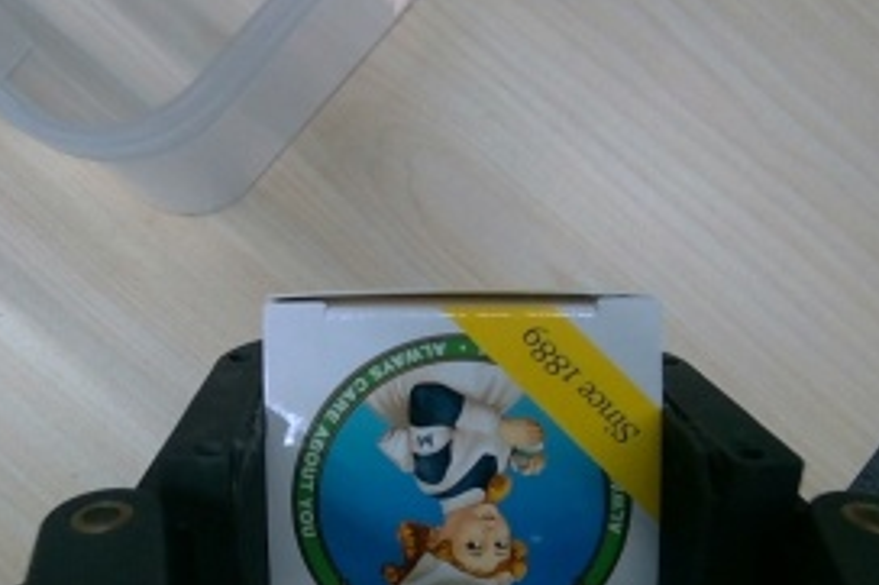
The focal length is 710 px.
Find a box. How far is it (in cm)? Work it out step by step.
Position in the image: (460, 408)
Edge pixels: (269, 483), (657, 483)
Size in the image = 657 - 269 = 388 px
True size ~ 4.6 cm
Depth = focal length * true size / size in the image = 710 * 4.6 / 388 = 8.4 cm
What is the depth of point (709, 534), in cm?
7.2
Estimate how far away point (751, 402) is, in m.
0.274
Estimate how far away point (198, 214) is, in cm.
25.8
